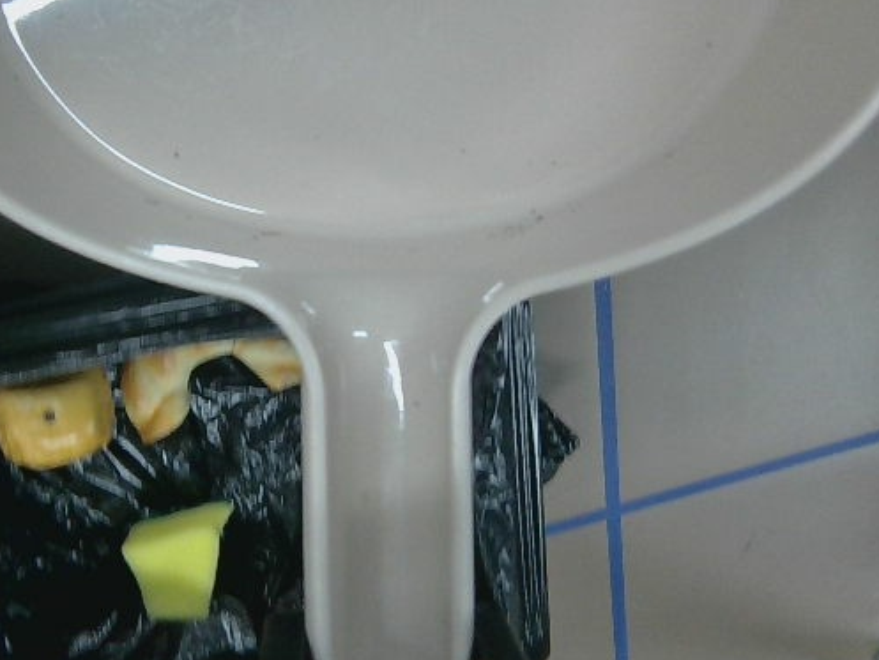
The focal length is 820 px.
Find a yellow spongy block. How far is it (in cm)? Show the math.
Location: (172, 549)
Edges: (173, 514), (201, 619)
Apparent size = sqrt((201 - 173)**2 + (619 - 514)**2) = 109 px
Physical size ~ 6.0 cm
Distance = focal length * physical size / apparent size = 820 * 6.0 / 109 = 45.1 cm
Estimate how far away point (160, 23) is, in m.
0.197
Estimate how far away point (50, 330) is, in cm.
37.5
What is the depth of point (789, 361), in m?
0.528
